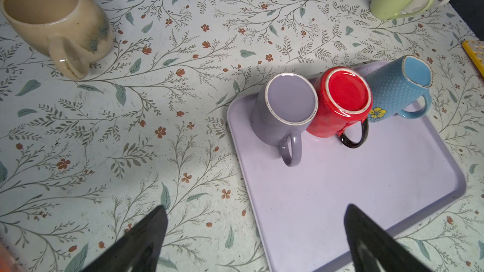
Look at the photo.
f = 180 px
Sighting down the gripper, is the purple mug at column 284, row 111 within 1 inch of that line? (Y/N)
N

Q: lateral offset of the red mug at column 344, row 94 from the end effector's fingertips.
right: 5.1 inches

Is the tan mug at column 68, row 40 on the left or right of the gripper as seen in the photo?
left

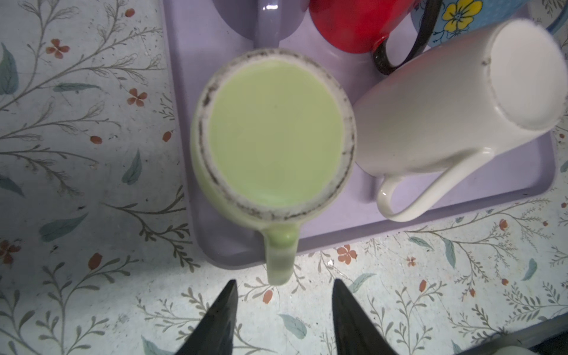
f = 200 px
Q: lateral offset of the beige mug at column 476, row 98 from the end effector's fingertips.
right: 3.6 inches

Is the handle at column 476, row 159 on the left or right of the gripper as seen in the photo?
right

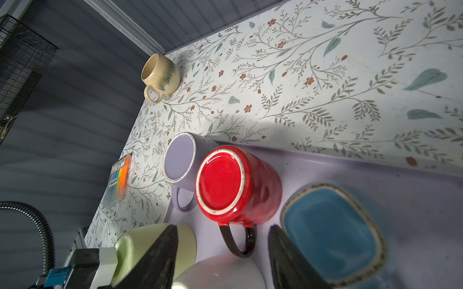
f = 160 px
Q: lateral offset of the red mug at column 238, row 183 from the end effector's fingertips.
right: 0.7 inches

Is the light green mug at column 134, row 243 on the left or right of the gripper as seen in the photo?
left

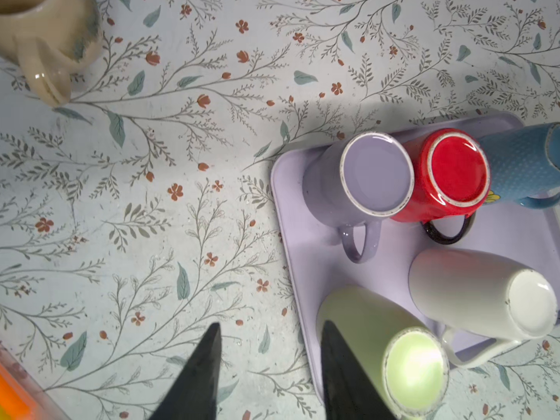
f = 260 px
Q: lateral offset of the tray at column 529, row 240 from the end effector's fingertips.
right: 14.0 inches

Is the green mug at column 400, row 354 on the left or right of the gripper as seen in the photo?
right

